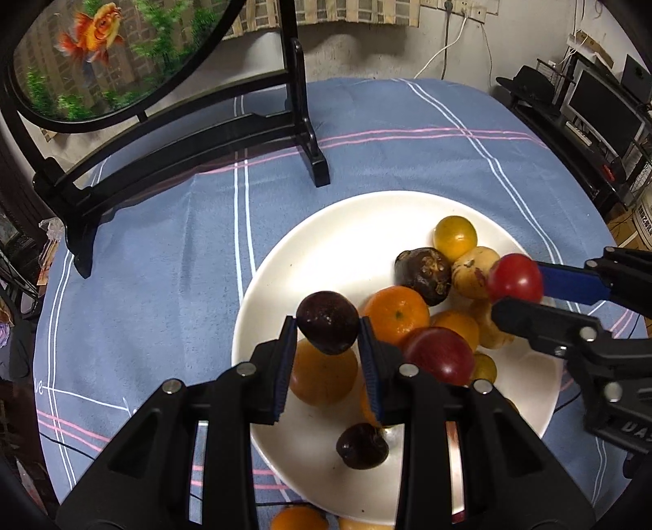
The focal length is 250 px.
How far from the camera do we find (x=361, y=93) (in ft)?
1.113

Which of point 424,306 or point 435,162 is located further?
point 435,162

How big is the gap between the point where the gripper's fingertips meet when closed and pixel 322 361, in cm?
2.5

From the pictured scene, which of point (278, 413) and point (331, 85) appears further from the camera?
point (331, 85)

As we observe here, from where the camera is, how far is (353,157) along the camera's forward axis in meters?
0.272

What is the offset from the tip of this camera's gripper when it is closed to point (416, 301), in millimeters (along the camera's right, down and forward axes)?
(56, -8, 17)

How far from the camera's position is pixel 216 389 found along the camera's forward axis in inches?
2.51

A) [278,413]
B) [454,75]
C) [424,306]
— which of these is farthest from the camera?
[454,75]

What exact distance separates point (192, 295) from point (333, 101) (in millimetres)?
332

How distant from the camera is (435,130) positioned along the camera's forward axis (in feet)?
0.929

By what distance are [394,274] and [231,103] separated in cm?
39.9

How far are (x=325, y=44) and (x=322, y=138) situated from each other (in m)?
0.670

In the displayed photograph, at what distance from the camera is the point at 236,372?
0.074m

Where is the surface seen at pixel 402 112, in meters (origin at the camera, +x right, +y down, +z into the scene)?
(0.112, -0.212, 0.307)

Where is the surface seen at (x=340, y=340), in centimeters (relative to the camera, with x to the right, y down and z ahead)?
(0.7, 3.8, 11.1)

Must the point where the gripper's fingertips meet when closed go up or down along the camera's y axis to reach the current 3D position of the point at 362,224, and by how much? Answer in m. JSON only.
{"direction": "up", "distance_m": 0.063}

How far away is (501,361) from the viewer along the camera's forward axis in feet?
0.496

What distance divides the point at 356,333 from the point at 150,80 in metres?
0.284

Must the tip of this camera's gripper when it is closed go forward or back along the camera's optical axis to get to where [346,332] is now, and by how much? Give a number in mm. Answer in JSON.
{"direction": "back", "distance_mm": 19}

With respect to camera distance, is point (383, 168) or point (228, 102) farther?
point (228, 102)

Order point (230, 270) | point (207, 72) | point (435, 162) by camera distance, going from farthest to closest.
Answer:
point (207, 72), point (435, 162), point (230, 270)

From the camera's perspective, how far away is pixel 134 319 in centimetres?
18.4

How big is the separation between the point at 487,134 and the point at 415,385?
1.227 feet

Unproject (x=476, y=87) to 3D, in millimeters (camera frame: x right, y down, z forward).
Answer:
(703, -796, 798)

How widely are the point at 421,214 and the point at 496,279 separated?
12.0 cm

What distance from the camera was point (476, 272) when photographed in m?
0.144

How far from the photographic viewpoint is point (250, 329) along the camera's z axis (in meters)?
0.153
